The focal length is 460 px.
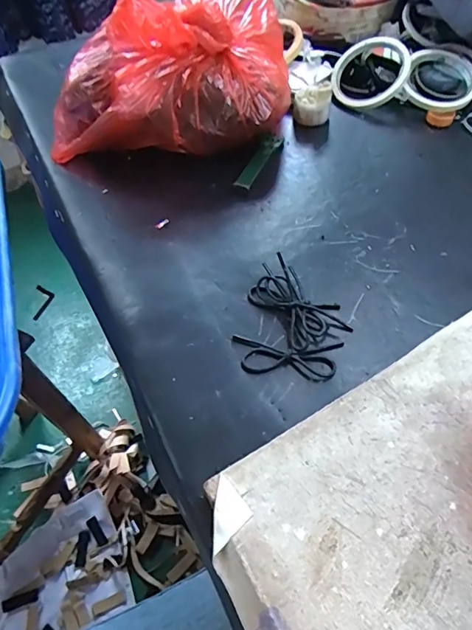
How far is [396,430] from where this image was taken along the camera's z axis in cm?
29.3

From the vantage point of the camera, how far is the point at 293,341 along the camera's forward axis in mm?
359

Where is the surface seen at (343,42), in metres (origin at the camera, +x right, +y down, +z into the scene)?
(0.141, -0.359, 0.601)

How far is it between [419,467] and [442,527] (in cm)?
3.4

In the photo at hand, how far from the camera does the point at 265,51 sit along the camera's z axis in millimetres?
489

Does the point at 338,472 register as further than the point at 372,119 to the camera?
No

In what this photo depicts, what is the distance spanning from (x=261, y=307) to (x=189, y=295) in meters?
0.06

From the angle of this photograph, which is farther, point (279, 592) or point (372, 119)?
point (372, 119)

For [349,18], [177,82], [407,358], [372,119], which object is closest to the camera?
[407,358]

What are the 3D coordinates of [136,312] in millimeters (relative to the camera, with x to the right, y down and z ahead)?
(-84, -2, 385)

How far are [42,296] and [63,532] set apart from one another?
2.142 feet

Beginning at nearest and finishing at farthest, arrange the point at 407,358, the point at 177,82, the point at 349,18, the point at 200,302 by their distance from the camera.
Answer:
the point at 407,358, the point at 200,302, the point at 177,82, the point at 349,18

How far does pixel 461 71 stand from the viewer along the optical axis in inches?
21.48

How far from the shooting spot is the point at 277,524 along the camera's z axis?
26.3 centimetres

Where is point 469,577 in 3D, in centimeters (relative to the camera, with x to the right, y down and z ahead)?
(12.5, 14.1, 24.5)

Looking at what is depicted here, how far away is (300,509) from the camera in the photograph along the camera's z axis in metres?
0.27

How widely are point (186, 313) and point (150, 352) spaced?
46mm

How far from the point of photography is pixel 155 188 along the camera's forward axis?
0.47 metres

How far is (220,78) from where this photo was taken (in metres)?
0.44

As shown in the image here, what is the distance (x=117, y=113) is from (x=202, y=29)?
0.11 m

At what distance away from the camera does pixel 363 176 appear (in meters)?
0.48

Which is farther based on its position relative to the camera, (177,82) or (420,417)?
(177,82)

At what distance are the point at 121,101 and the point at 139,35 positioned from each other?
68 mm
